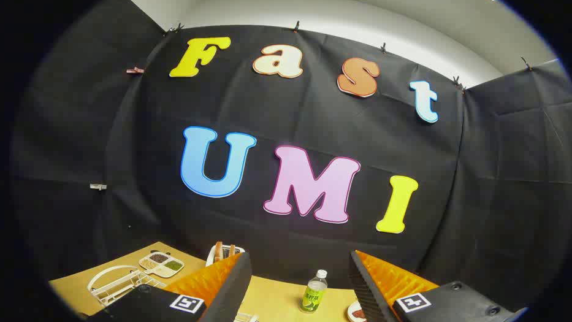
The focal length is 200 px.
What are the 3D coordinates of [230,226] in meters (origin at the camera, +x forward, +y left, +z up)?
(0.767, 0.233, -0.302)

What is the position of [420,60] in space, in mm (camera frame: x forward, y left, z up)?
(865, -789, 728)

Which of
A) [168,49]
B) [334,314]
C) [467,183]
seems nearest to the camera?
[334,314]

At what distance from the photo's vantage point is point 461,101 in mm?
821

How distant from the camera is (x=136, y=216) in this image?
0.780 meters

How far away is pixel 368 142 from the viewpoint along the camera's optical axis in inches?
31.50

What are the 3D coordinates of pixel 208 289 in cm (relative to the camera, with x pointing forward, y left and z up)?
(7.9, 4.3, -7.5)

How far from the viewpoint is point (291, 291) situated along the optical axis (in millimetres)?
593

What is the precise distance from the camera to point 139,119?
0.822 metres

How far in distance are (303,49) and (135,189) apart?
3.746 ft

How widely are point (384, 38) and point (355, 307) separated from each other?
1533 mm

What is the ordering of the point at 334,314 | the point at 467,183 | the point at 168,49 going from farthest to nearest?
the point at 168,49 → the point at 467,183 → the point at 334,314

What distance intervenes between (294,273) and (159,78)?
4.296 feet

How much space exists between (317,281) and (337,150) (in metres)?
0.565

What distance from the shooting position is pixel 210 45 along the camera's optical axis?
0.871 metres

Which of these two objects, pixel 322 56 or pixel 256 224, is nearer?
pixel 256 224

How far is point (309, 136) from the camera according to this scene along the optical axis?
0.803 m

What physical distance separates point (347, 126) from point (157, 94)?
95.9 cm

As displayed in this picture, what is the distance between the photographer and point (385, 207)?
0.771m

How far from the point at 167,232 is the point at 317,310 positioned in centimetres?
75.5

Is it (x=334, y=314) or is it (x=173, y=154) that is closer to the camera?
(x=334, y=314)

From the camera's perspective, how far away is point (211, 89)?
0.833 meters
